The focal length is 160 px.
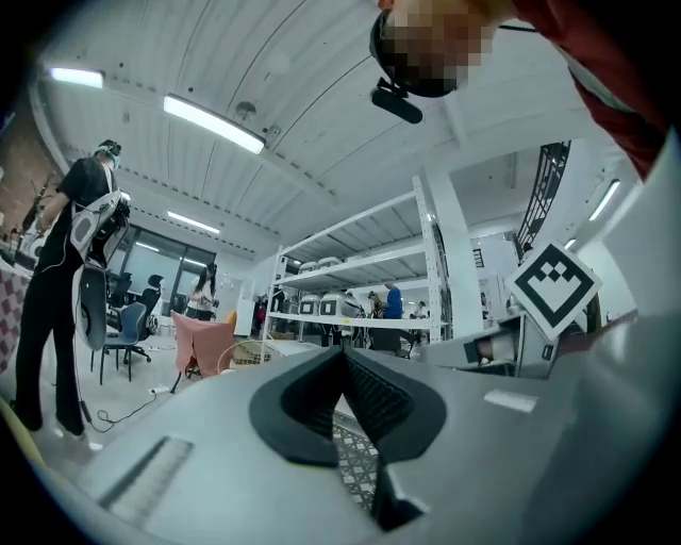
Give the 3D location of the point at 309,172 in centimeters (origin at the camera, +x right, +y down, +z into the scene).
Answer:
(-40.6, -135.4, 202.8)

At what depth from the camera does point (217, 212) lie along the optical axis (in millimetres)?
2810

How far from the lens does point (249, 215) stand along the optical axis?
10.020 feet

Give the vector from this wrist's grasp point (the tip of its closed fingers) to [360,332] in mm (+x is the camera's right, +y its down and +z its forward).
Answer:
(242, 665, 1632)

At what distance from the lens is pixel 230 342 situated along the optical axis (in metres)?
1.30

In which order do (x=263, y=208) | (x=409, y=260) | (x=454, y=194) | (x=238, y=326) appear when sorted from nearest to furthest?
(x=409, y=260) → (x=454, y=194) → (x=263, y=208) → (x=238, y=326)

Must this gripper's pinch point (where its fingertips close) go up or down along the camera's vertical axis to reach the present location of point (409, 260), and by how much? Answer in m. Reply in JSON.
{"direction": "up", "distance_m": 0.116}

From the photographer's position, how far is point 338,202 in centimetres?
252.8

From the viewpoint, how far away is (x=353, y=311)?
147.7 cm

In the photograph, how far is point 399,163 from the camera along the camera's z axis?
1742 millimetres

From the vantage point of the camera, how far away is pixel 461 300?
98.5 centimetres

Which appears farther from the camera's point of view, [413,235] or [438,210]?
[413,235]

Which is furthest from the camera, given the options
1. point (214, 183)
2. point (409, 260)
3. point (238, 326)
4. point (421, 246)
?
point (238, 326)

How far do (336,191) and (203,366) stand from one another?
2.75m

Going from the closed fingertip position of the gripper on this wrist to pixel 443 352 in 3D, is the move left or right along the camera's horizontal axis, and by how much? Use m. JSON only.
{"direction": "right", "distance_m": 0.101}

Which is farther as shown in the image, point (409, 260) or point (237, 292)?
point (237, 292)

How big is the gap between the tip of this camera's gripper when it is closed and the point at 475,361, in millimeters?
124

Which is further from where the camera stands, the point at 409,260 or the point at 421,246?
the point at 409,260

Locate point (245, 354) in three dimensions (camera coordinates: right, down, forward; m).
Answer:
(-1.810, 1.669, 2.657)

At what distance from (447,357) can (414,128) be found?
2.07m

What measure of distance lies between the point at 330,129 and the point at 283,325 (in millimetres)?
4871

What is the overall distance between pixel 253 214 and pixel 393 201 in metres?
2.97

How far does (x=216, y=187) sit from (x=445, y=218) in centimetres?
336.3

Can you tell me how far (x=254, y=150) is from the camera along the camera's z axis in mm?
1306

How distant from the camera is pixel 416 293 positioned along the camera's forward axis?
6.05m

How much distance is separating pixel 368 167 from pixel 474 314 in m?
1.99

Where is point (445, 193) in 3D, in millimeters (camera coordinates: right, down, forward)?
(1025, -733, 1283)
